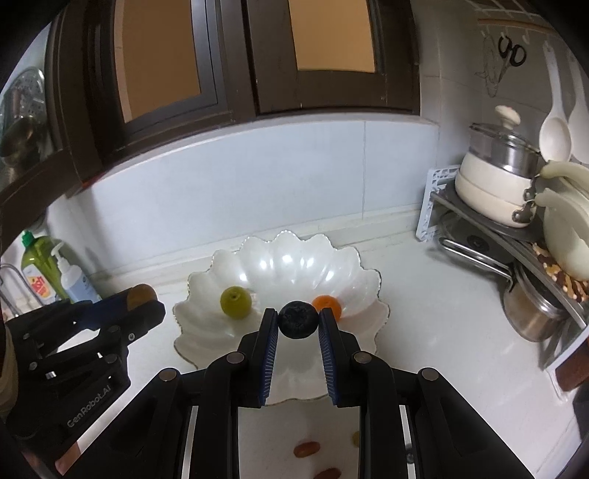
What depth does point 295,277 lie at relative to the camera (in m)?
0.383

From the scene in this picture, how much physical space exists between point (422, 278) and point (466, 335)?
140 mm

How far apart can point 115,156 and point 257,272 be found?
410 mm

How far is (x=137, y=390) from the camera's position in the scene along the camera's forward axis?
9.09 inches

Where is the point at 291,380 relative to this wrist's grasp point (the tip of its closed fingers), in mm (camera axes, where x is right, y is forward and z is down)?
(-9, 117, 119)

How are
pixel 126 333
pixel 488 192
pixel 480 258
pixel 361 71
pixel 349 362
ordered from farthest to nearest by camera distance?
pixel 361 71
pixel 480 258
pixel 488 192
pixel 126 333
pixel 349 362

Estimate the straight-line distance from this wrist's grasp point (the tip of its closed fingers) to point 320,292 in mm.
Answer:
232

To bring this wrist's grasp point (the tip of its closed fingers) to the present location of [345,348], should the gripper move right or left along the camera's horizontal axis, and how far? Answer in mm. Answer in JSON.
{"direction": "right", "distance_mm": 19}

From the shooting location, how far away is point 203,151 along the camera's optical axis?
1.005 feet

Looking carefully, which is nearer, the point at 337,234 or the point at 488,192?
the point at 488,192

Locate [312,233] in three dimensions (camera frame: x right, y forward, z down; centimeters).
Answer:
(2.7, 43.3, -3.7)

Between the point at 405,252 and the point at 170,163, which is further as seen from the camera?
the point at 405,252

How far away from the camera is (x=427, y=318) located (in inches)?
11.99

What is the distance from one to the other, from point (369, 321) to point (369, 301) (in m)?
0.032

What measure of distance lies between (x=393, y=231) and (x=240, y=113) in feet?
1.303

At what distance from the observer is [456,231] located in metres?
0.412

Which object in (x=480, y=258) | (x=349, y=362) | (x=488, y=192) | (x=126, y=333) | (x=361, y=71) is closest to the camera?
(x=349, y=362)

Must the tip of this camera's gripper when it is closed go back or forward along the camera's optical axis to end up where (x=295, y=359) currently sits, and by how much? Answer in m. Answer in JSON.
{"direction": "forward", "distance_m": 0.146}

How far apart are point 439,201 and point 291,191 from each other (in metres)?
0.272

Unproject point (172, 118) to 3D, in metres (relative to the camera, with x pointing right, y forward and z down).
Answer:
(-0.267, 0.363, -0.286)

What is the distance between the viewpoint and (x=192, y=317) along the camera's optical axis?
0.958 feet

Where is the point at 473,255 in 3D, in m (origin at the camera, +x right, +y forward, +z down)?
(0.300, 0.305, 0.003)

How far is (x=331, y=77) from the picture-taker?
326mm

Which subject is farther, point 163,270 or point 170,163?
point 163,270

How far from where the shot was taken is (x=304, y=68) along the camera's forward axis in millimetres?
311

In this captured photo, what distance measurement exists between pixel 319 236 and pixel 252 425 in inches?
11.81

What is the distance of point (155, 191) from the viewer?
12.63 inches
